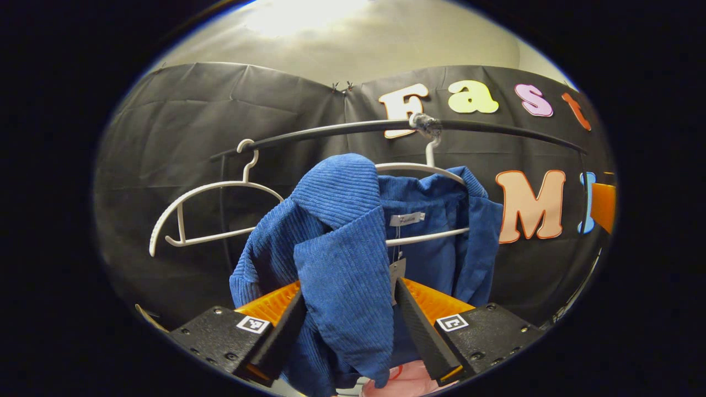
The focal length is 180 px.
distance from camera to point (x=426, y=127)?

Approx. 20.0 centimetres

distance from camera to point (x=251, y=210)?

Approx. 55.3 centimetres

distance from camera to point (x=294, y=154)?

Approx. 71.3 centimetres

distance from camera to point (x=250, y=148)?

Approx. 26.0 centimetres

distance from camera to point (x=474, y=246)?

Approx. 20.8 centimetres

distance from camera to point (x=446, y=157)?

Approx. 59.9 centimetres

